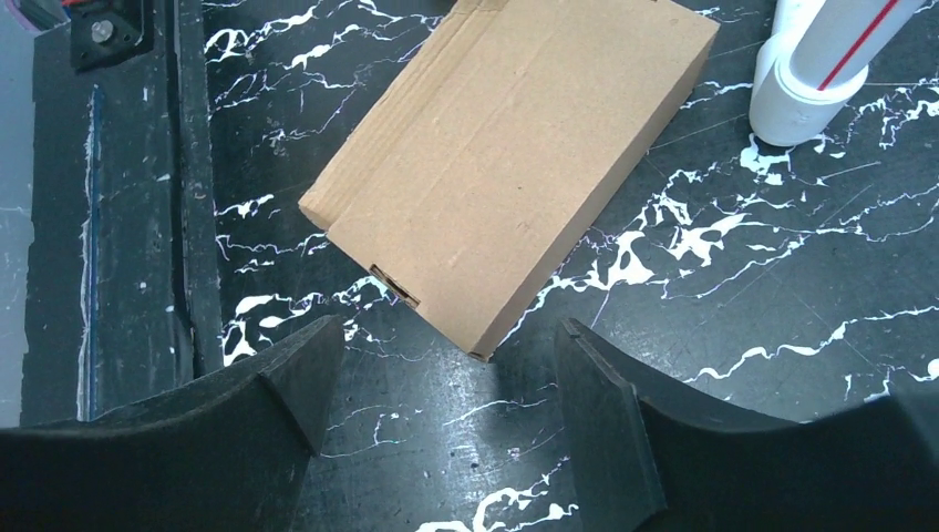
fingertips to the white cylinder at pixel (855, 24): 6.5 in
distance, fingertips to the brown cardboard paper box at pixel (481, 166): 3.7 in
